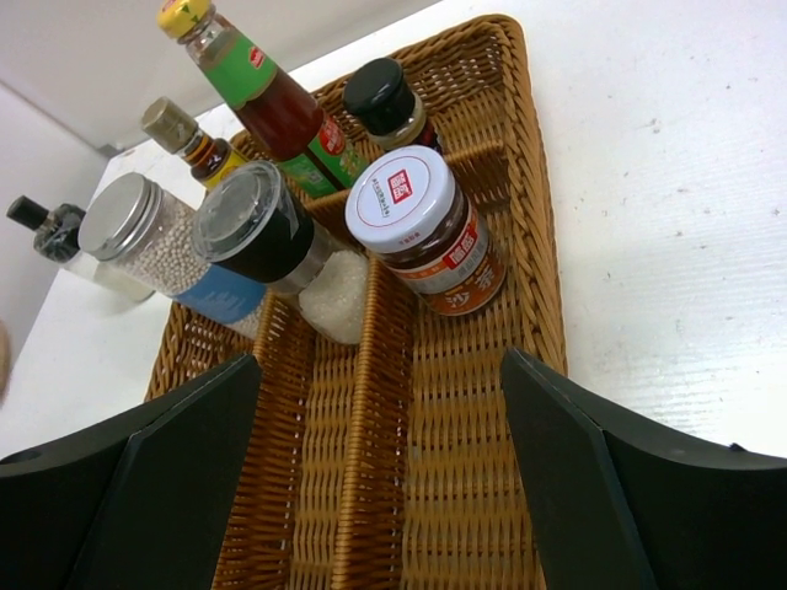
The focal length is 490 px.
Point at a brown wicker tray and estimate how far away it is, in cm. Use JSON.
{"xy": [381, 476], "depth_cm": 26.1}
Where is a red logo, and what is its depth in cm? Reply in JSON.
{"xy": [400, 184], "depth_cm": 25.1}
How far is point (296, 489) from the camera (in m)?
0.317
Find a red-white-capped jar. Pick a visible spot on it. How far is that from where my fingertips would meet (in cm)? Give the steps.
Where the fingertips would meet: at (379, 361), depth ≈ 14.9 cm
Red-white-capped jar: at (408, 212), depth ≈ 23.9 cm
Forward = object depth - fingertip depth = 23.9 - 14.9 = 9.0 cm
Right of the fingertips ≈ 1.1 cm
Down from the fingertips ≈ -6.2 cm
Total distance = sqrt(forward^2 + right^2 + down^2) = sqrt(9.0^2 + 1.1^2 + (-6.2)^2) = 11.0 cm
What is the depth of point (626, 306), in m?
0.268
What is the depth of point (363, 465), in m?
0.249
